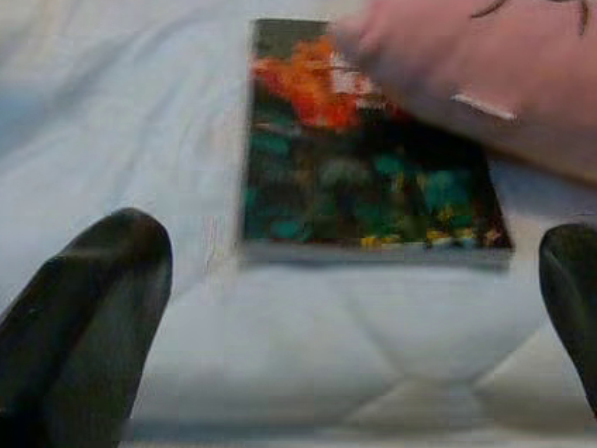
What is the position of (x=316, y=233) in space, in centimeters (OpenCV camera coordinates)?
(0.9, 0.4, 30.0)

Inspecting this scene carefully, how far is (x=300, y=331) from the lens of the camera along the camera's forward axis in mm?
294

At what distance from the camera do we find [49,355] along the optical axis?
6.3 cm

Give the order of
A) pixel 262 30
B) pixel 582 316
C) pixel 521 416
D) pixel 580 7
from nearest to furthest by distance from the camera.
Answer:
pixel 582 316, pixel 580 7, pixel 521 416, pixel 262 30

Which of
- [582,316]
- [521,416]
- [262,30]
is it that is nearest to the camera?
[582,316]

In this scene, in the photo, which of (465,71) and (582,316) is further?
(465,71)

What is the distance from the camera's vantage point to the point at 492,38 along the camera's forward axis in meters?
0.275

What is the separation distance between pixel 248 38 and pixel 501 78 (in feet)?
0.667

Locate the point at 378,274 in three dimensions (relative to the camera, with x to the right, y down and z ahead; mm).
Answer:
(41, 26, 297)

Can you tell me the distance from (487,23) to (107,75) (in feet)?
0.813

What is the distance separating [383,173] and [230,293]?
0.109 m

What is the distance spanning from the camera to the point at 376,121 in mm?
348

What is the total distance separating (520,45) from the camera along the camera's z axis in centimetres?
27.2

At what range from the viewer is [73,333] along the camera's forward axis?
6.7cm

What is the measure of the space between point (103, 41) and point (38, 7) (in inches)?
2.96

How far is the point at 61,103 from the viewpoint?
36.3 cm

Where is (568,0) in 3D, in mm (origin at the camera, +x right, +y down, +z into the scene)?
(132, -109, 267)

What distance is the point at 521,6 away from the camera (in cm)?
27.1

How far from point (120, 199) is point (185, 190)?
36mm

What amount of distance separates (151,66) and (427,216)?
0.216m

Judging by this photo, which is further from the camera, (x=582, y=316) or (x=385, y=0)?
(x=385, y=0)

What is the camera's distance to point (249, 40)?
410 mm

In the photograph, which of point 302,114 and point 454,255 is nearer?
point 454,255
